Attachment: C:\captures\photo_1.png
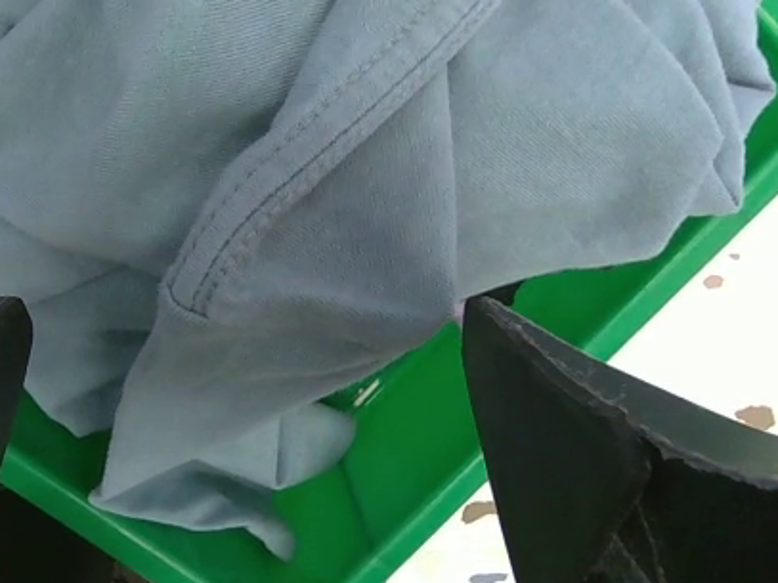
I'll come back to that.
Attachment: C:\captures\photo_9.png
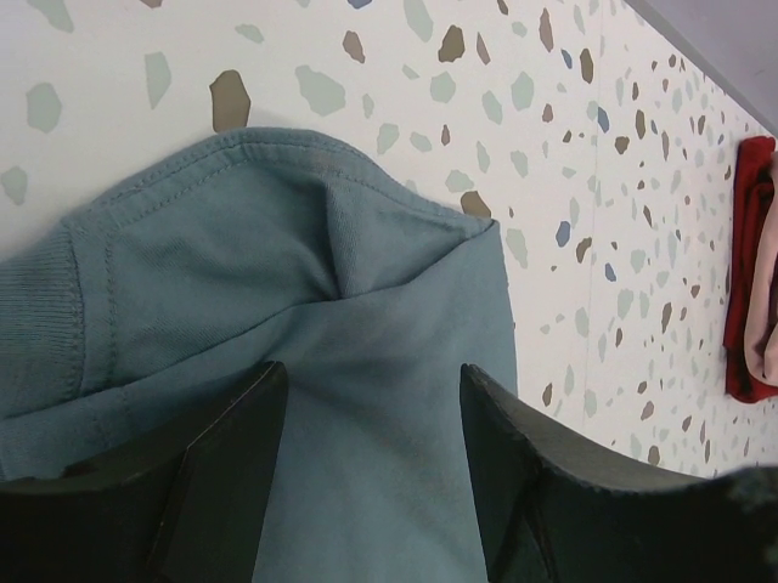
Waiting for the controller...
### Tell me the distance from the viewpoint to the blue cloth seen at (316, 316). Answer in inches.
6.0 inches

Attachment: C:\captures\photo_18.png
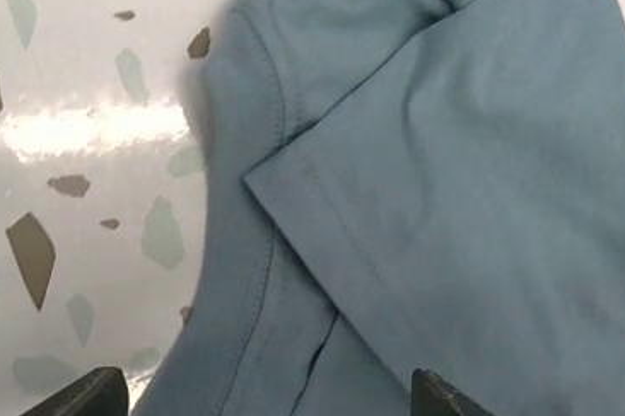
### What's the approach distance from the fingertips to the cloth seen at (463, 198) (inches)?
4.3 inches

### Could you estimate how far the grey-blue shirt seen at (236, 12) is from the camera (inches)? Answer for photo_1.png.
4.7 inches

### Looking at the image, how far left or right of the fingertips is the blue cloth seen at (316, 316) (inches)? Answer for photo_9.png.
0.7 inches to the left

